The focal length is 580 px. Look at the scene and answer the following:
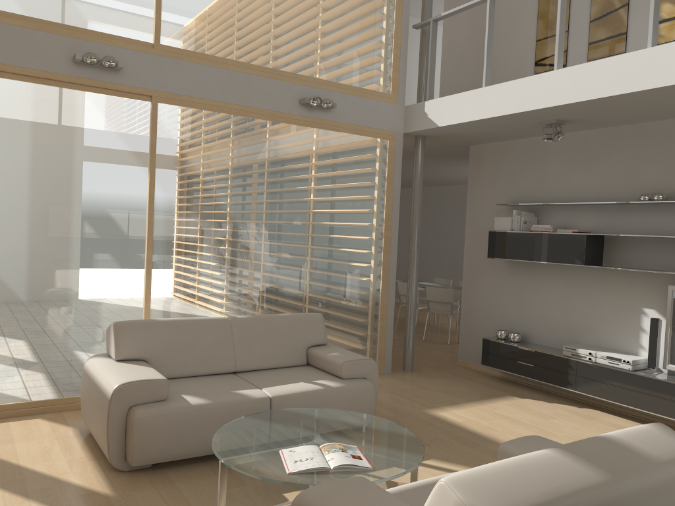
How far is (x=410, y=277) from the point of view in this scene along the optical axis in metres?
6.66

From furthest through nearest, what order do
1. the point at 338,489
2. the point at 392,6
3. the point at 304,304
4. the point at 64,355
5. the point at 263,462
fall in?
the point at 392,6 > the point at 304,304 > the point at 64,355 > the point at 263,462 > the point at 338,489

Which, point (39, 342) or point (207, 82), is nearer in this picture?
point (39, 342)

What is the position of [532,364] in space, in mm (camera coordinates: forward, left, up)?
(5980, -1993, -1143)

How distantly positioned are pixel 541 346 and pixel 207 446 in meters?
3.82

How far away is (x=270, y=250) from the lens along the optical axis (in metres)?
5.70

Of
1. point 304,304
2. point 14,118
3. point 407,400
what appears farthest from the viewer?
point 304,304

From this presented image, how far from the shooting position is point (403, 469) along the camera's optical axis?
2974 millimetres

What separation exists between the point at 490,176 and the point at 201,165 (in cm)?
344

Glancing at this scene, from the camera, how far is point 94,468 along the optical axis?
3.69m

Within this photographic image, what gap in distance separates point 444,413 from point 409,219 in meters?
9.04

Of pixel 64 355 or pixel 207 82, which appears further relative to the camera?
pixel 207 82

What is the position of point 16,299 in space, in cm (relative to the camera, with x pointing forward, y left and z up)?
(455, 249, -36)

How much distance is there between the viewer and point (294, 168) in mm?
5800

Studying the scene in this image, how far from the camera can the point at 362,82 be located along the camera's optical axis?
6190 mm

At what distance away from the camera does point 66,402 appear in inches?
188

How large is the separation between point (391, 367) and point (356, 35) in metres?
3.73

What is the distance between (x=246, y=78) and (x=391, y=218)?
218 centimetres

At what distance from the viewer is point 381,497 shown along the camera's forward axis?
7.20 ft

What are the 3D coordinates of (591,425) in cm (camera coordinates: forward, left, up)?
(503, -219, -149)

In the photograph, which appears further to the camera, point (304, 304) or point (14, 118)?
point (304, 304)

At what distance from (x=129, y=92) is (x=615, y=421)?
16.7ft

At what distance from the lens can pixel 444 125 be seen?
5.98 metres
